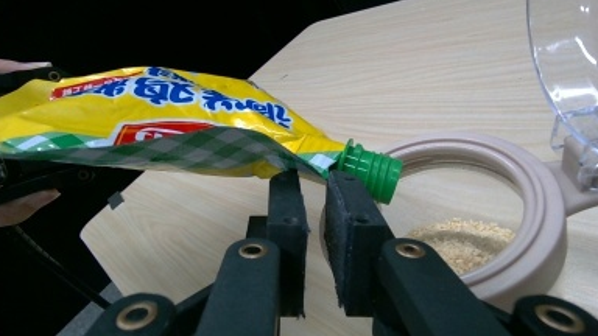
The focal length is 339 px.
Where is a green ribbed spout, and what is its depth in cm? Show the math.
Pixel: (369, 171)
Edge pixels: (336, 160), (397, 184)
Apparent span = √((397 − 336)² + (184 − 160)²) = 66 px
Physical span ≈ 2.0 cm
Distance = focal length × physical span / apparent span = 339 × 2.0 / 66 = 10.3 cm
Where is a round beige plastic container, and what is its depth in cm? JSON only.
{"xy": [524, 222], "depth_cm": 9.7}
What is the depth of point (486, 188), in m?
0.202
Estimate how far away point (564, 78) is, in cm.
9.9
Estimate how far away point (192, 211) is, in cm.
37.7
